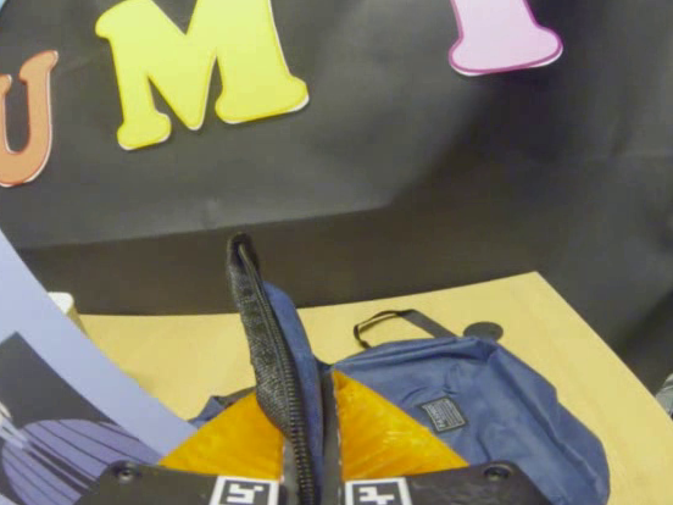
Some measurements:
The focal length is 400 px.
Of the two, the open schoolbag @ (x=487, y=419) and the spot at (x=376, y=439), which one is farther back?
The open schoolbag @ (x=487, y=419).

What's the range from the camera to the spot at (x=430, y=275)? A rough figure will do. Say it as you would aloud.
Sixty-eight centimetres.

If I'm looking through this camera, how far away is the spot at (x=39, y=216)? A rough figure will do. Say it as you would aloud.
Sixty-eight centimetres.

